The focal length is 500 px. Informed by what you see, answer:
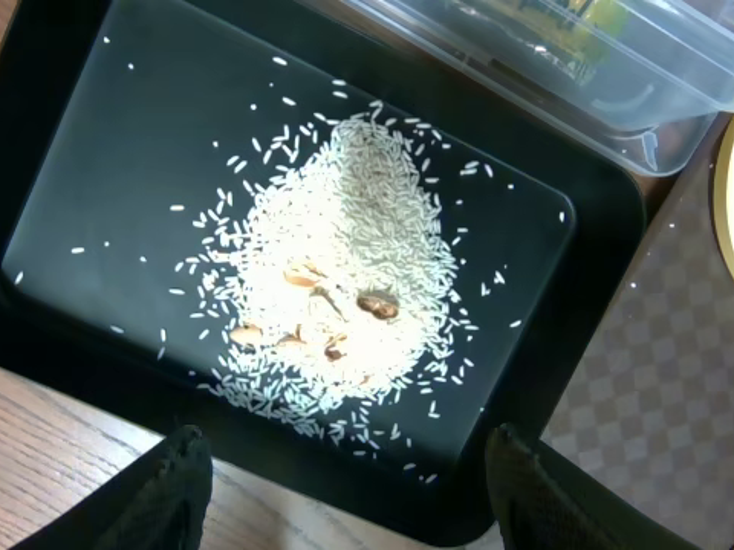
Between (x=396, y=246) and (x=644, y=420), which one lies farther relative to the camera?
(x=644, y=420)

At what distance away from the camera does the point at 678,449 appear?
27.5 centimetres

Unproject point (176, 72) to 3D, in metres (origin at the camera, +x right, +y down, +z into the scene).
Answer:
(-0.090, -0.096, 0.230)

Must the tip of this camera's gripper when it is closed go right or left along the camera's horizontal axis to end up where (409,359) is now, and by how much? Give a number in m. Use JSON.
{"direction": "right", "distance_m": 0.026}

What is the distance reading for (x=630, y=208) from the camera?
0.730ft

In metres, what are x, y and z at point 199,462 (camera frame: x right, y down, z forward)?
(-0.031, 0.034, 0.089)

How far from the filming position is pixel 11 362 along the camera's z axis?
198mm

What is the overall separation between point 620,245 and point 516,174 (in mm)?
59

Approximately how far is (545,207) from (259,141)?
0.145m

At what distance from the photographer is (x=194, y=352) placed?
243 mm

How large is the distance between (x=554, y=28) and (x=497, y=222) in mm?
90

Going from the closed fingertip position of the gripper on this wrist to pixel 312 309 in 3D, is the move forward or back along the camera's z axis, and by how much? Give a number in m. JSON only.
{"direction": "forward", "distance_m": 0.149}

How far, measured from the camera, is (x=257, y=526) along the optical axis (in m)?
0.258

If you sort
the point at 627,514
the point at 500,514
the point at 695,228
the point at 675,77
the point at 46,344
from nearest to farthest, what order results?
1. the point at 627,514
2. the point at 500,514
3. the point at 675,77
4. the point at 46,344
5. the point at 695,228

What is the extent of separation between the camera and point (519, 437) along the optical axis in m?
0.085

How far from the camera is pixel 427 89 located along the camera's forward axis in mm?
234

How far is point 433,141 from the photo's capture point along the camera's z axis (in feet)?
0.803

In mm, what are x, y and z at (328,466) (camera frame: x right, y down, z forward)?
(-20, 95, 245)

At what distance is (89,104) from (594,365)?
0.284 m

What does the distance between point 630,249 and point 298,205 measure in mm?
151

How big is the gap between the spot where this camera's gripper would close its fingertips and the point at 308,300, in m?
0.152

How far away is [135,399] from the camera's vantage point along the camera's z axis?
8.70 inches

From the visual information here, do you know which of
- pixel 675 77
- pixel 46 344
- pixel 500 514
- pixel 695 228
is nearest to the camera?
pixel 500 514

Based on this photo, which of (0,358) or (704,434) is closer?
(0,358)

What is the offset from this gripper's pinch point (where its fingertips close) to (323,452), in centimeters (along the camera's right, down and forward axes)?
(-1.7, 5.7, 15.6)

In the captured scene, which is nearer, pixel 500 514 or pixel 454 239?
pixel 500 514

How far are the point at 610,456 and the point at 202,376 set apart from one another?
0.220 metres
